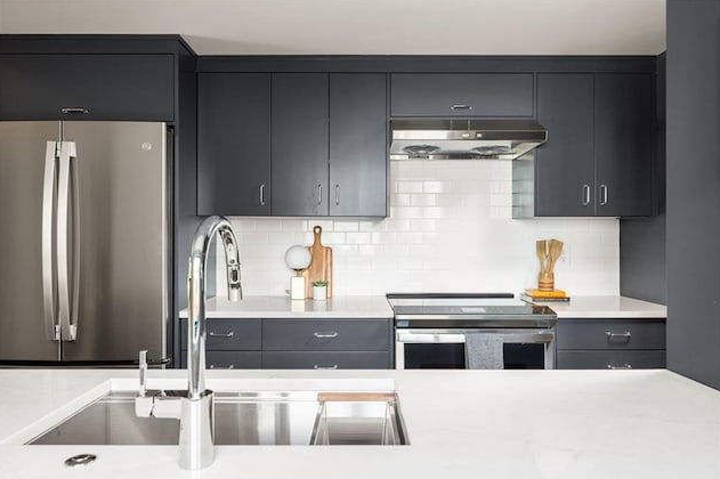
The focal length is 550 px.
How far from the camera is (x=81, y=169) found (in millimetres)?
2712

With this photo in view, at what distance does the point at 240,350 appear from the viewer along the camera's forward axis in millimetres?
2891

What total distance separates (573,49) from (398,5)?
1.17 m

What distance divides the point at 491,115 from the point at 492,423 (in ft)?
7.91

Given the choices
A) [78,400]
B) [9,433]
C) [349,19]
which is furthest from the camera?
[349,19]

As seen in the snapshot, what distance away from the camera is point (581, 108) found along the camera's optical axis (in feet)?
10.5

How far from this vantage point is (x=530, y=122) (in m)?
3.13

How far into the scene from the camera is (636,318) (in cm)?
291

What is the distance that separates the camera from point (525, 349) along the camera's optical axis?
114 inches

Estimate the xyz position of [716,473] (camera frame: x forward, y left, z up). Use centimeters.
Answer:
(86, -56, -37)

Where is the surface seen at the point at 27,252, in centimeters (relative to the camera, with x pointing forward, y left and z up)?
(273, 165, -7)

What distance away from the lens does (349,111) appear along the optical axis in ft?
10.4

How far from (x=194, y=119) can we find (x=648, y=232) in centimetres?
272

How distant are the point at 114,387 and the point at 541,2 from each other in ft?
7.54

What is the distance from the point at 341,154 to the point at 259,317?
104 cm

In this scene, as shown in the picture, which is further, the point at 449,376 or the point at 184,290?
the point at 184,290

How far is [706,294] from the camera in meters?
1.37

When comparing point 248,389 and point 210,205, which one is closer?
point 248,389

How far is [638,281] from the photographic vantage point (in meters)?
3.33

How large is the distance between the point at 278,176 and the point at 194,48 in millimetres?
845

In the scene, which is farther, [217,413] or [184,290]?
[184,290]

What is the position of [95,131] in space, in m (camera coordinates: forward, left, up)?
(2.71, 1.31, 0.53)

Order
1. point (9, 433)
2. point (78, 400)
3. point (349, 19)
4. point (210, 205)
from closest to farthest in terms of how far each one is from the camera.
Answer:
point (9, 433) → point (78, 400) → point (349, 19) → point (210, 205)
